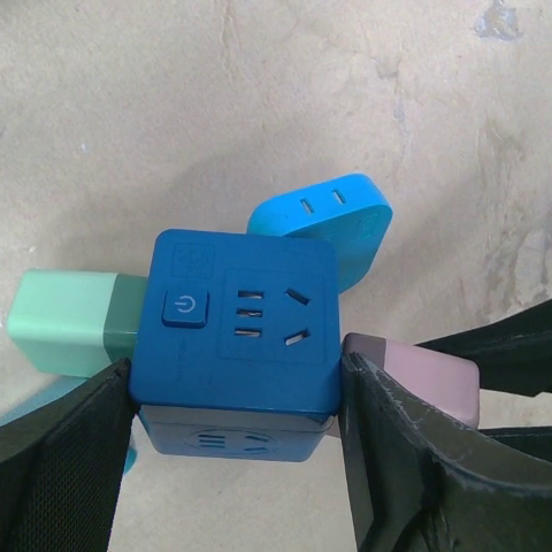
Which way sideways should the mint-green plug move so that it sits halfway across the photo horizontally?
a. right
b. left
a
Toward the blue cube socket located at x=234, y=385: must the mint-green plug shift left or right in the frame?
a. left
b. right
b
